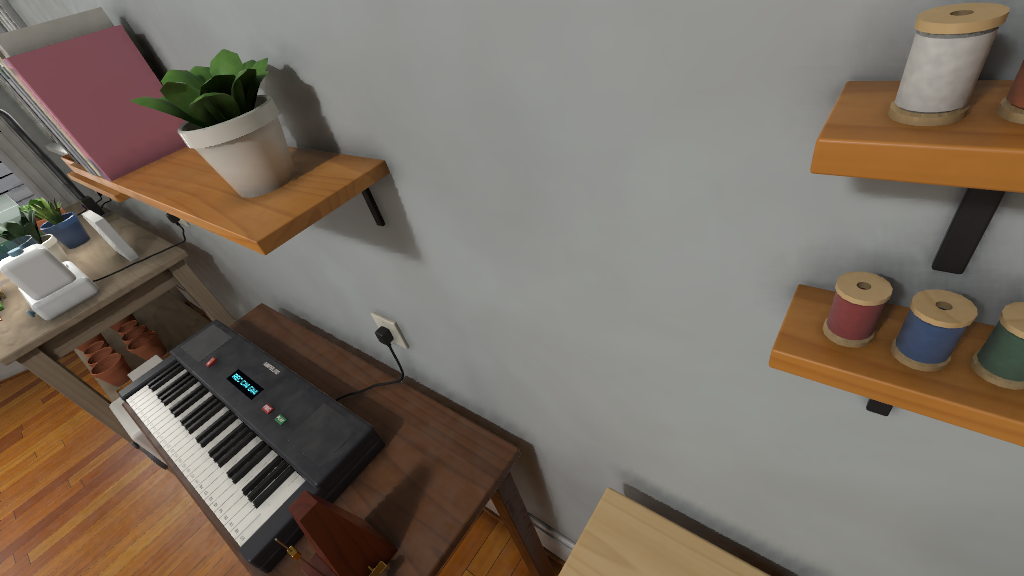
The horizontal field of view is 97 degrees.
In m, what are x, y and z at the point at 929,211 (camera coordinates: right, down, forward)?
(0.264, -0.048, 0.289)

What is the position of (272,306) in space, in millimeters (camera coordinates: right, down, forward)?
(-869, 67, 1655)

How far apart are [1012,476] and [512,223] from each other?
1.626 ft

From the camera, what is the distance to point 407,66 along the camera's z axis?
483 mm

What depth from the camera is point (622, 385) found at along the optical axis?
2.038ft

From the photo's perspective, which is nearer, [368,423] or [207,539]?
[368,423]

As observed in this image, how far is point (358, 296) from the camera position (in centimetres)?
103.2

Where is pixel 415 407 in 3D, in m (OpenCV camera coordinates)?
(-0.223, 0.276, 1.055)

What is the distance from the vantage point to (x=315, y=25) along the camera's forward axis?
20.86 inches

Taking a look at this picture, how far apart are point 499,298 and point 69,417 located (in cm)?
297.6

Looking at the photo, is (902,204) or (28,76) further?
(28,76)

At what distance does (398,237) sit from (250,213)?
0.218 metres

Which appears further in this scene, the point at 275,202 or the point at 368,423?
the point at 368,423

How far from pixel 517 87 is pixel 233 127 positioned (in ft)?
1.199

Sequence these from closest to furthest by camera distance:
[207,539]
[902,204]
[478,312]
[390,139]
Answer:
[902,204]
[390,139]
[478,312]
[207,539]

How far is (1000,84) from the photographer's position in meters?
0.230

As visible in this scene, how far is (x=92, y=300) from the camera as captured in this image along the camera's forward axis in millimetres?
1470

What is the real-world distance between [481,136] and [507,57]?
9.5 cm

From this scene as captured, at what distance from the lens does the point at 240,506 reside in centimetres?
88.9

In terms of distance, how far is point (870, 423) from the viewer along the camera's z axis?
41.8cm

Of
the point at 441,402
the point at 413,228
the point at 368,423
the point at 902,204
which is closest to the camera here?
the point at 902,204

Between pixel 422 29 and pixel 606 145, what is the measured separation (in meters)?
0.214

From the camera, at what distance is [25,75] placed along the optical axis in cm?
72.5
